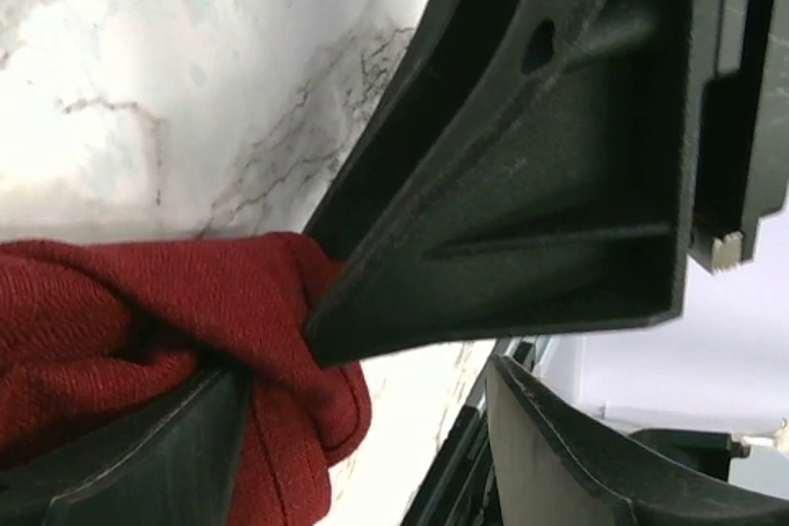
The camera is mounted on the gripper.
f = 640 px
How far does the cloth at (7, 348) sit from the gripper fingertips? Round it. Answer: My estimate: 8 cm.
